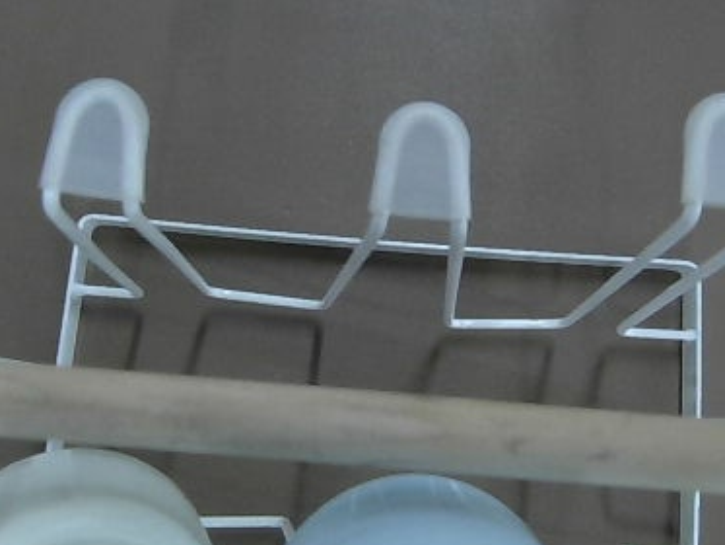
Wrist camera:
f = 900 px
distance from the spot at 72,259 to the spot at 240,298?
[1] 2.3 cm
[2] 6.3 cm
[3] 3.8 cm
[2] 6.3 cm
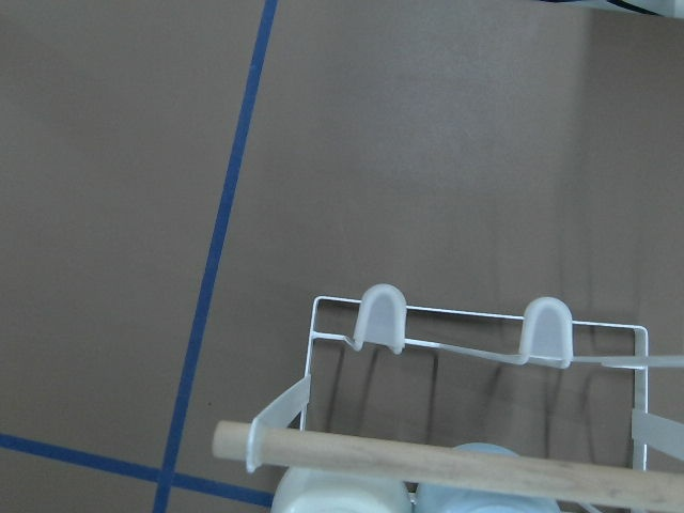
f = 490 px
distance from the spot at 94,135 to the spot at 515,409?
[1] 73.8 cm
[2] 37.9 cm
[2] 37.9 cm
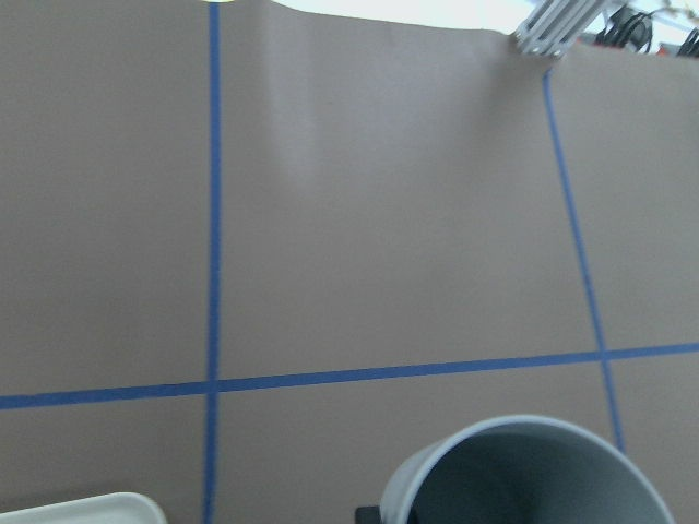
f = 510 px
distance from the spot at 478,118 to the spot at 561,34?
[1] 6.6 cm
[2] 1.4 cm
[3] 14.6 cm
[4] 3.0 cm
[3] 14.6 cm
